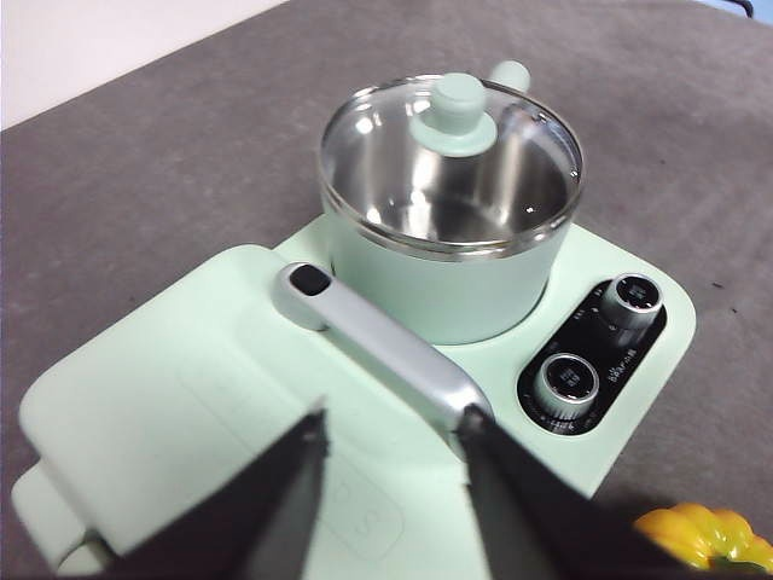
Looking at this frame, should the TCP go left to align with the pumpkin seen at (705,538)? True or false? false
For alignment with the lid seen at (453,156), what lateral step should the arm take? Answer in a sentence. The side-to-side move that centers the gripper on the lid seen at (453,156) is 3.1 cm to the right.
Along the gripper frame's vertical axis, how far is the lid seen at (453,156) from where the gripper points? Answer in a sentence. Aligning the fingers with the lid seen at (453,156), as seen in the wrist camera, takes a vertical move of 3.4 cm up.
Up or down from the gripper's aim in the wrist cam: how far to the pumpkin seen at (705,538)? Answer in a sentence. The up/down offset of the pumpkin seen at (705,538) from the tool axis, in the gripper's own frame, is 15.1 cm down.
